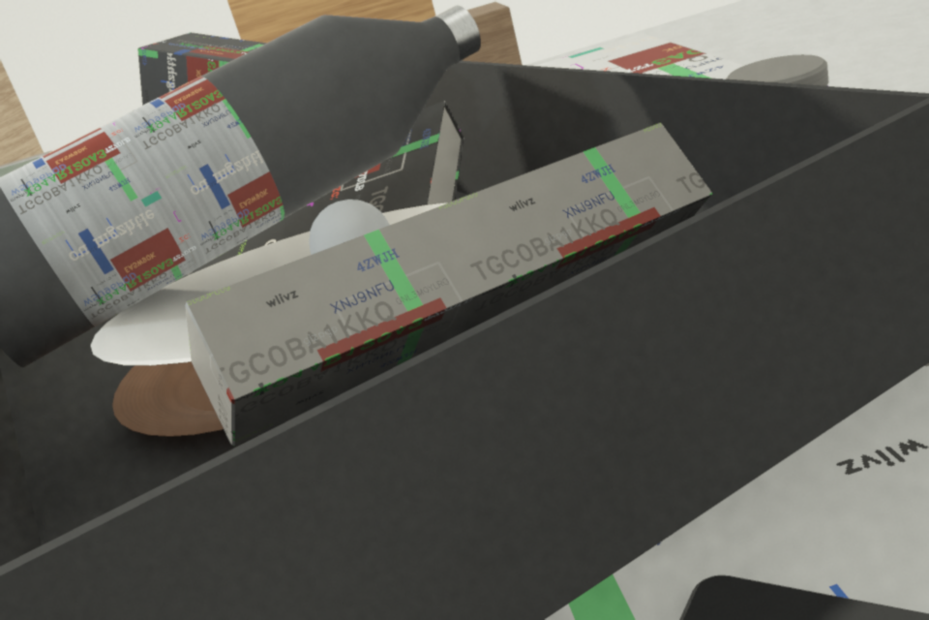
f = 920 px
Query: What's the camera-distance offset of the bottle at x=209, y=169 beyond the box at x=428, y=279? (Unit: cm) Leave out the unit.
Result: 14.4
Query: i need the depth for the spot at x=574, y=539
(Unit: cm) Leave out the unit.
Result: 33.6
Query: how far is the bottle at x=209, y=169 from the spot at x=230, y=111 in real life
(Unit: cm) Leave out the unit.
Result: 3.2
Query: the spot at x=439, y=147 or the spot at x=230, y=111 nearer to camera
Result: spot at x=230, y=111
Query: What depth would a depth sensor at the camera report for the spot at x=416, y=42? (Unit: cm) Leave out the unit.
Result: 52.0
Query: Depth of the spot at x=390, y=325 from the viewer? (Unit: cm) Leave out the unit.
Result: 30.8
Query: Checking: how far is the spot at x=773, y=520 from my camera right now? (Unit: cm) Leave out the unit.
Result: 35.5
